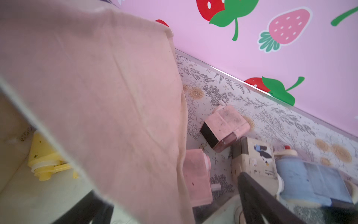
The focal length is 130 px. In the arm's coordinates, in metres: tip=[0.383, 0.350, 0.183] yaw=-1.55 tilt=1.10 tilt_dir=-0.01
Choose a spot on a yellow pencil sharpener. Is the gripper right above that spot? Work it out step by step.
Yellow pencil sharpener: at (44, 161)
Spot straight below the gripper: (171, 197)
Gap right in the picture ≈ -0.215 m
Gap up in the picture ≈ 0.042 m
Picture right, in the arm's axes = (cos(yaw), sin(yaw)) = (cos(-1.55), sin(-1.55)) = (0.021, -1.000)
Picture up, in the arm's axes = (-sin(yaw), cos(yaw)) = (1.000, 0.021)
Move = gap right × picture right + gap up × picture up = -0.215 × (0.021, -1.000) + 0.042 × (1.000, 0.021) = (0.037, 0.216) m
New position = tip + move = (0.383, 0.350) + (0.037, 0.216) = (0.420, 0.566) m
Distance to move = √(0.037² + 0.216²) = 0.219 m
Lined up (within 0.02 m)? 0.219 ≥ 0.02, so no
